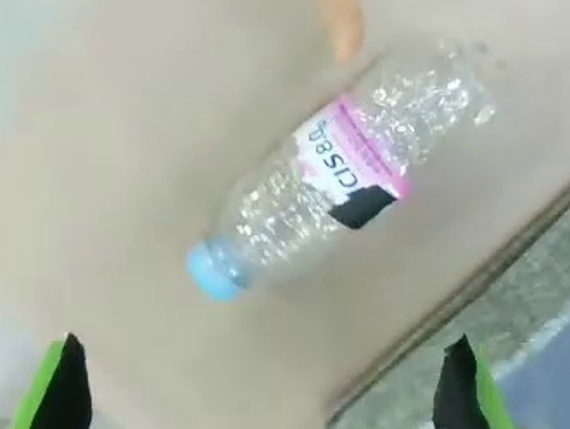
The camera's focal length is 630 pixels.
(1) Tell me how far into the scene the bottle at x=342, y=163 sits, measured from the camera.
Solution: approx. 26.9 centimeters
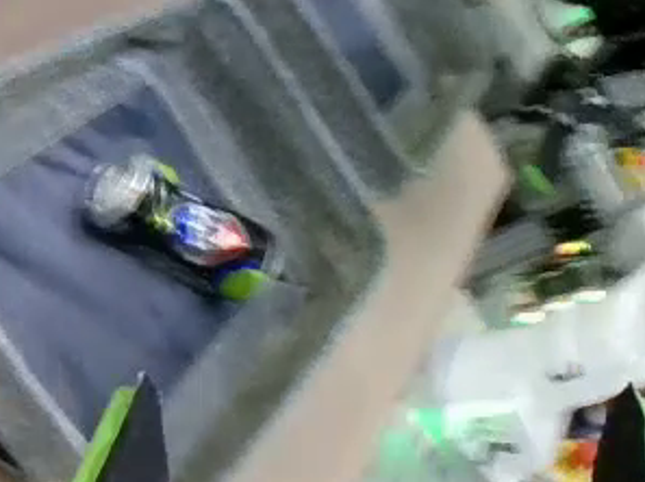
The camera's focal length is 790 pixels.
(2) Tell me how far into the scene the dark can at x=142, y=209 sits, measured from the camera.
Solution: approx. 42.7 centimeters
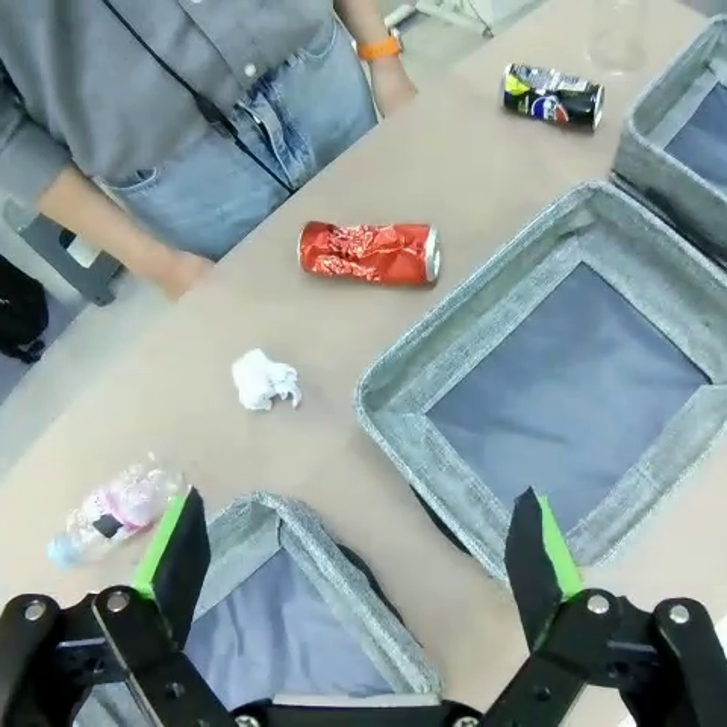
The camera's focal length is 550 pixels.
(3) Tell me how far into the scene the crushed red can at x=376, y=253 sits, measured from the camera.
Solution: approx. 48.6 centimeters
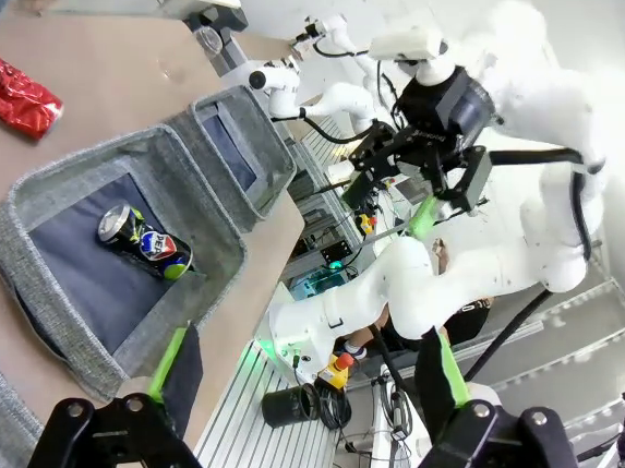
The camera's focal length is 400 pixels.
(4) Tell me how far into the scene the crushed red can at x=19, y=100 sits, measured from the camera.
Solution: approx. 33.5 centimeters
